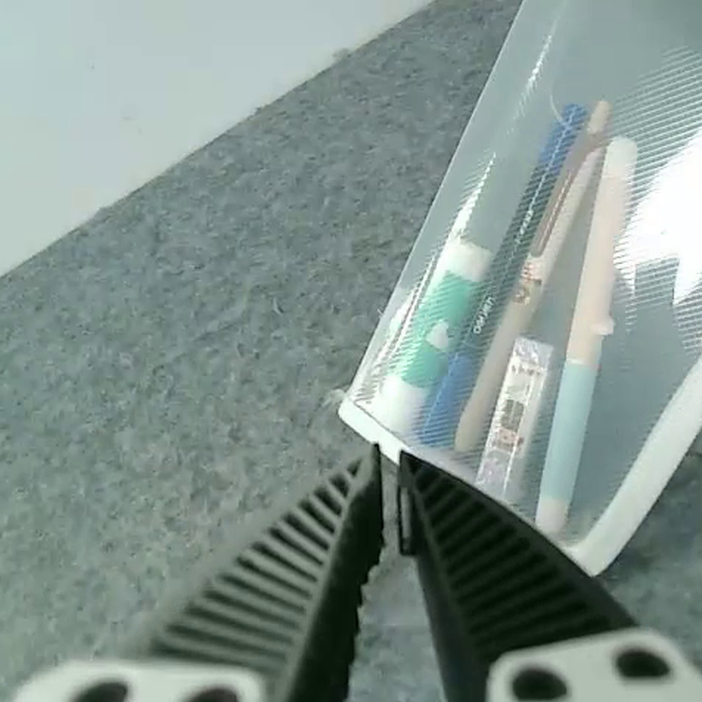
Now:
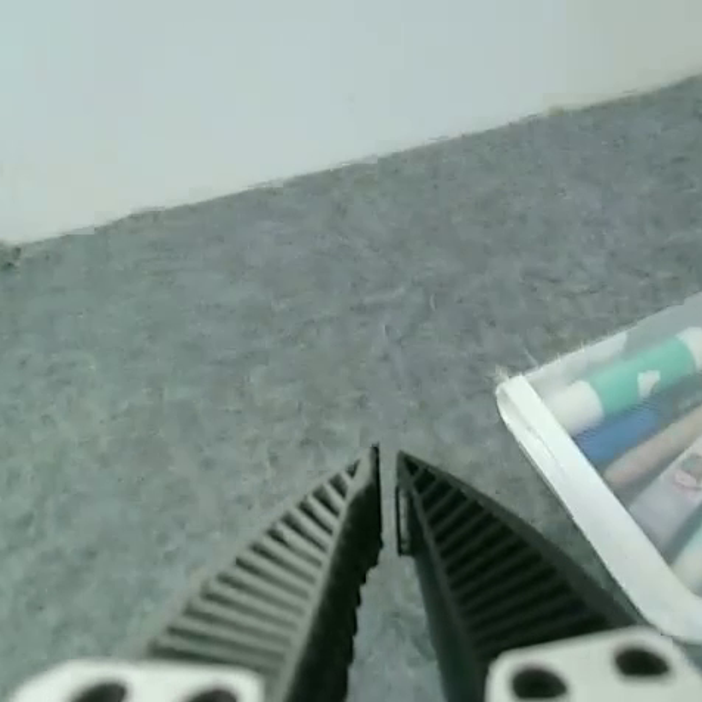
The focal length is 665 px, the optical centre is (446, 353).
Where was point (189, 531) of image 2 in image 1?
[112, 621]
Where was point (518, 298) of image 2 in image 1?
[356, 276]
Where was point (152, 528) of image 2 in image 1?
[73, 630]
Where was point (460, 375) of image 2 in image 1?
[322, 374]
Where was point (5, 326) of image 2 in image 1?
out of view
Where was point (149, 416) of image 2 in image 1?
[33, 519]
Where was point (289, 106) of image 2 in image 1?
[64, 143]
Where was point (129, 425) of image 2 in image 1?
[16, 535]
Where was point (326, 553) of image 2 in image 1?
on the gripper
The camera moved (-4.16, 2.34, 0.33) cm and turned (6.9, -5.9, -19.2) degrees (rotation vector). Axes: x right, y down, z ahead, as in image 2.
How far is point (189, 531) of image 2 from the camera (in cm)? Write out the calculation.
Same point in image 1: (112, 621)
Lens distortion: small
Without the rotation = (112, 621) rotated by (-6.9, 5.9, 19.2) degrees = (99, 585)
Parallax in x = 99 - 189 = -90 px
Pixels from centre = 99 - 446 = -347 px
Depth = (focal length · move right - pixels from centre · move ahead) / parallax = (665 · (-4.16) - (-347) · 0.33) / (-90) = (-2766.4 - (-114.51)) / (-90) = -2651.89 / (-90) = 29.5 cm
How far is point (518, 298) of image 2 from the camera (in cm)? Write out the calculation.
Same point in image 1: (356, 276)
Lens distortion: small
Without the rotation = (356, 276) rotated by (-6.9, 5.9, 19.2) degrees = (441, 342)
Parallax in x = 441 - 518 = -77 px
Pixels from centre = 441 - 446 = -5 px
Depth = (focal length · move right - pixels from centre · move ahead) / parallax = (665 · (-4.16) - (-5) · 0.33) / (-77) = (-2766.4 - (-1.65)) / (-77) = -2764.75 / (-77) = 35.9 cm
